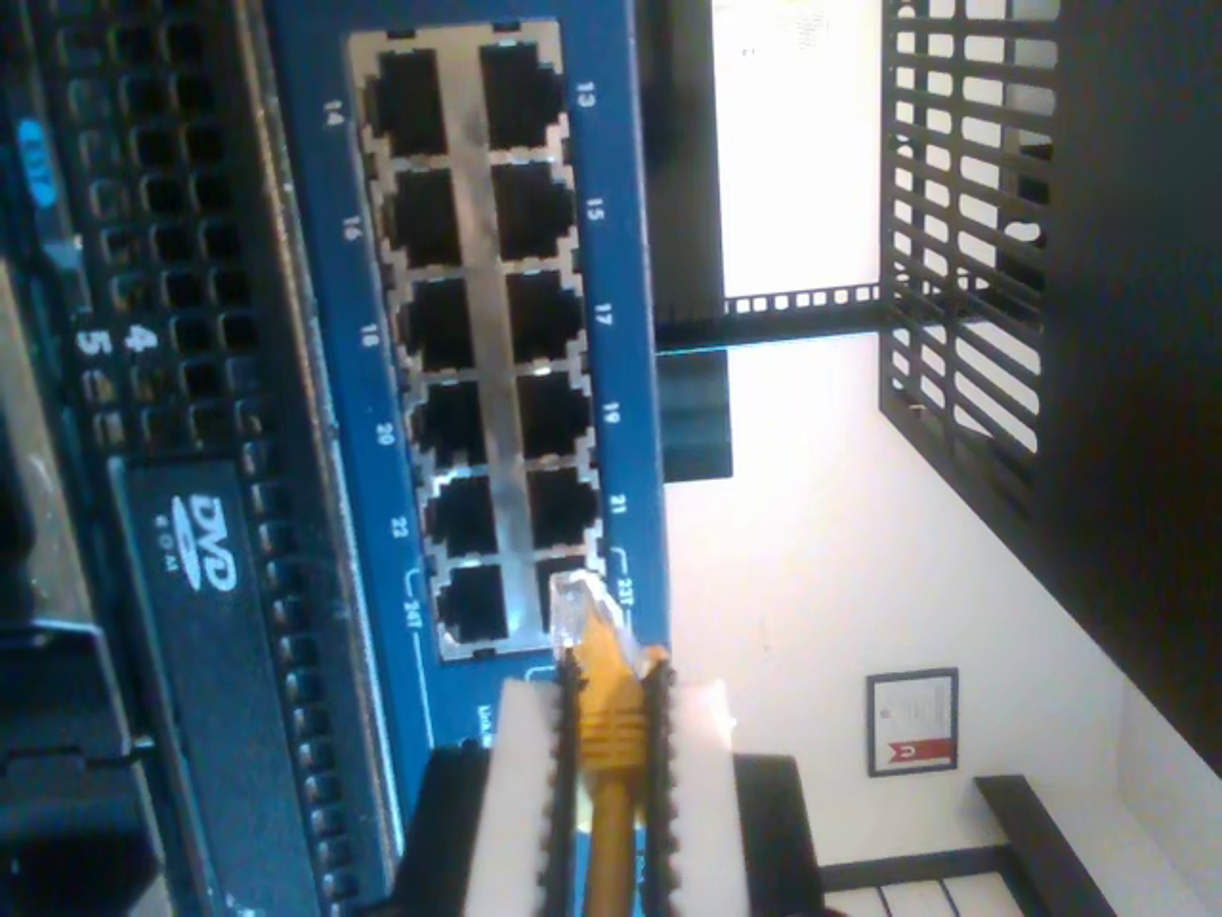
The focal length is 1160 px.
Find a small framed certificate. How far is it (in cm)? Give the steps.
Pixel: (909, 705)
Opposite edges: (867, 723), (957, 723)
Apparent span = 957 - 867 = 90 px
True span ≈ 30.0 cm
Depth = focal length × true span / apparent span = 1160 × 30.0 / 90 = 386.7 cm
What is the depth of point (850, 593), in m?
3.396
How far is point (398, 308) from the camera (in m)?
0.156
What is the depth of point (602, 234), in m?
0.155
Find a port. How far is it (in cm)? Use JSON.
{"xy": [524, 90], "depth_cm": 14.7}
